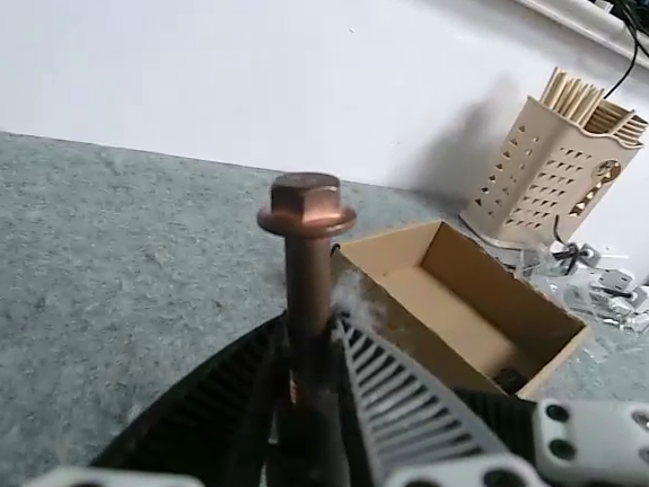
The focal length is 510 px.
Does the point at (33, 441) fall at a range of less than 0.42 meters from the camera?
Yep
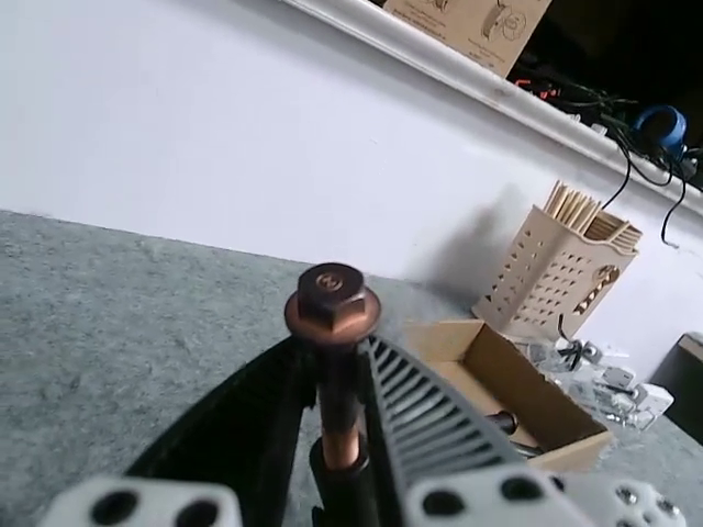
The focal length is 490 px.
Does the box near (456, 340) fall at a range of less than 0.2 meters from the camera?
Nope
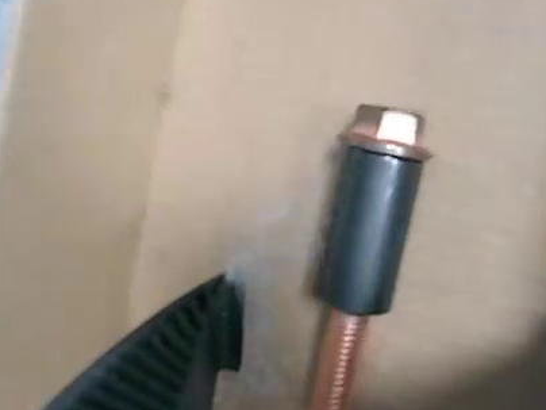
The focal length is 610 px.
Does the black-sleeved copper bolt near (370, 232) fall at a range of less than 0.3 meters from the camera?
Yep
